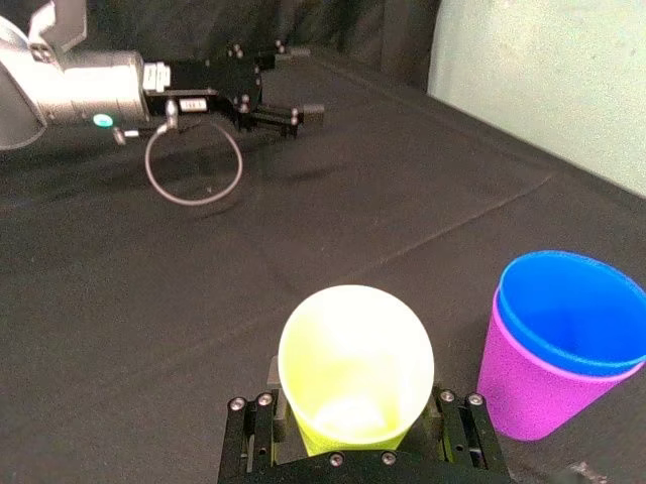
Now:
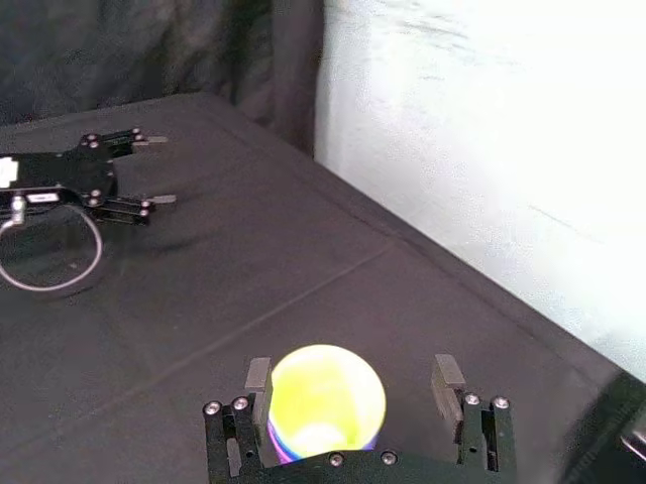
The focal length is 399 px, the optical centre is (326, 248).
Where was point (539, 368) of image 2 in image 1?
out of view
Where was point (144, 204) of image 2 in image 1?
[294, 112]
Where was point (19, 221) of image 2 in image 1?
[173, 125]
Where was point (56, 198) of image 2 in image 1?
[204, 106]
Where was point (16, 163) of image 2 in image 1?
[169, 69]
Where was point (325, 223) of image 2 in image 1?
[468, 157]
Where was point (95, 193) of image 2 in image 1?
[245, 98]
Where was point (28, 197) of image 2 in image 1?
[180, 103]
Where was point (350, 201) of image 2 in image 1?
[492, 137]
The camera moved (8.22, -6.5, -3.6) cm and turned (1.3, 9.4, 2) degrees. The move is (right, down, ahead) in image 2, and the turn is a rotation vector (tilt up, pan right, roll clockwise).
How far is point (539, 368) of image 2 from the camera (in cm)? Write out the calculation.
Same point in image 1: out of view, so can't triangulate
Depth: about 35.7 cm
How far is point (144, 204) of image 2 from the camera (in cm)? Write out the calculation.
Same point in image 1: (294, 112)
Lens distortion: small
Without the rotation = (294, 112) rotated by (-1.3, -9.4, -2) degrees = (222, 121)
Parallax in y = 121 - 204 = -83 px
Pixels from centre = 121 - 248 = -127 px
Depth = (focal length * move down - pixels from centre * move ahead) / parallax = (399 * (-6.5) - (-127) * (-3.6)) / (-83) = (-2593.5 - 457.2) / (-83) = -3050.7 / (-83) = 36.8 cm
